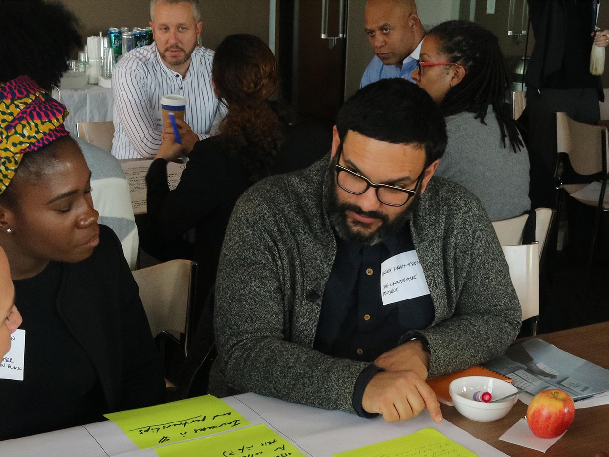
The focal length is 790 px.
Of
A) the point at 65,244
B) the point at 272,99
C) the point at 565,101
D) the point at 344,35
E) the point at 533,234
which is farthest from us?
the point at 344,35

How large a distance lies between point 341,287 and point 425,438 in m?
0.52

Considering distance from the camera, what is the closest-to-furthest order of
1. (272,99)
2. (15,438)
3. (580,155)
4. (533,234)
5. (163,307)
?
(15,438), (163,307), (533,234), (272,99), (580,155)

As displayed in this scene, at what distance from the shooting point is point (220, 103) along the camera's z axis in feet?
13.3

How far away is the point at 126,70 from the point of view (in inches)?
161

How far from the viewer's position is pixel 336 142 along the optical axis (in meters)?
1.83

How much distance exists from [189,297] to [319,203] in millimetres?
496

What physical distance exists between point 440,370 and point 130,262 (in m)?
1.19

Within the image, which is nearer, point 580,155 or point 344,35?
point 580,155

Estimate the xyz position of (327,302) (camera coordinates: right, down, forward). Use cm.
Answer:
(5, 17, 185)

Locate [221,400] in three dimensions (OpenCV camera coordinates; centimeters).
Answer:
(-16, 33, 155)

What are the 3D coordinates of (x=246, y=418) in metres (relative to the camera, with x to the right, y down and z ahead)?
(-0.11, 0.35, 1.48)

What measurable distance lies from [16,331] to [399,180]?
0.86m

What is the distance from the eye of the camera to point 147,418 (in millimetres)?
1451

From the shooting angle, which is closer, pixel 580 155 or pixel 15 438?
pixel 15 438

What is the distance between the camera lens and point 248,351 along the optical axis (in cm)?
166

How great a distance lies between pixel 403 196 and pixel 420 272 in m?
0.21

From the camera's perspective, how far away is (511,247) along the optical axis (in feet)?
7.24

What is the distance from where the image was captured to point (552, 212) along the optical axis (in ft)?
8.53

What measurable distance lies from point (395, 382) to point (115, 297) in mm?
715

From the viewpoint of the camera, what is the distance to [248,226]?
1.79 m

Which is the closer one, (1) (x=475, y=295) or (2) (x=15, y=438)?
(2) (x=15, y=438)

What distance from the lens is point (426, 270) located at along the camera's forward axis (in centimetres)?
186
